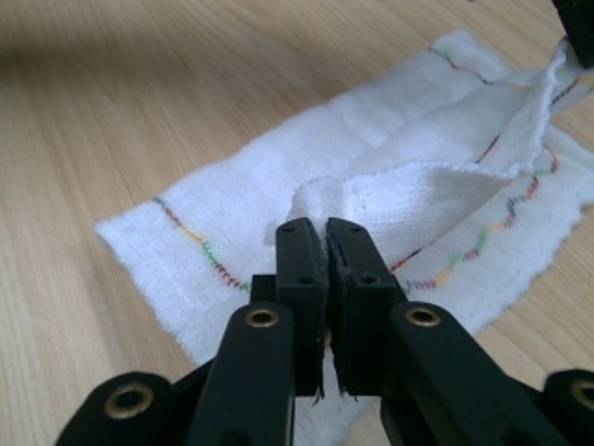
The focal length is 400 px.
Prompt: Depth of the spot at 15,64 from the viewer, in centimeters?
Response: 23.1 cm

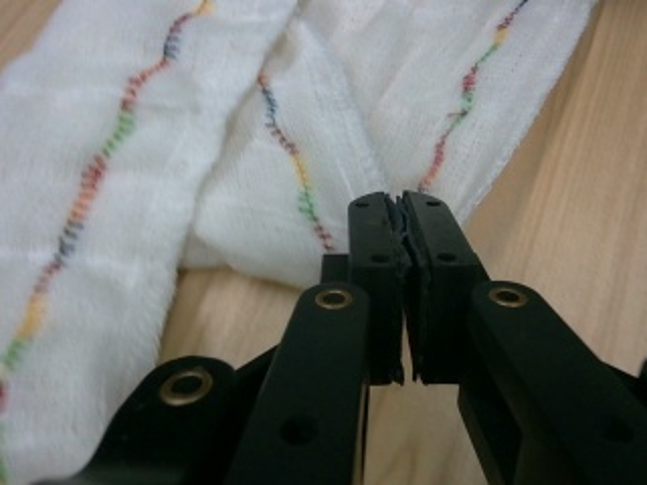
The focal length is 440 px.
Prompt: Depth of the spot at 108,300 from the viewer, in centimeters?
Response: 12.2 cm

